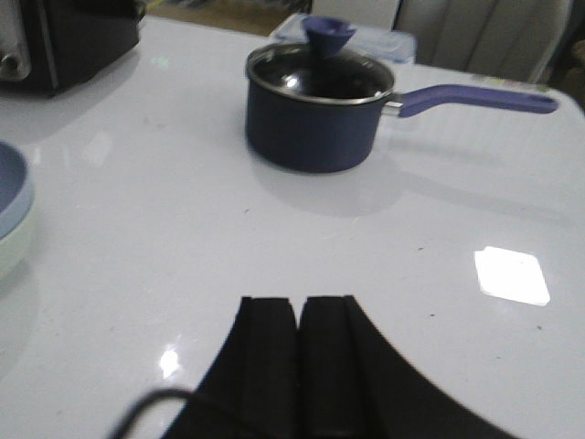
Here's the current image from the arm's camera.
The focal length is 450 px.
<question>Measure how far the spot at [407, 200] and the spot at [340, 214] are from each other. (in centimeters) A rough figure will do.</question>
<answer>9cm</answer>
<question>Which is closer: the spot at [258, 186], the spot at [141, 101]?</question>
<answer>The spot at [258, 186]</answer>
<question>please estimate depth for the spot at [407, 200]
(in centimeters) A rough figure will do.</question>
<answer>50cm</answer>
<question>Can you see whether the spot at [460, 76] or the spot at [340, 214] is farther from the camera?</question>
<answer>The spot at [460, 76]</answer>
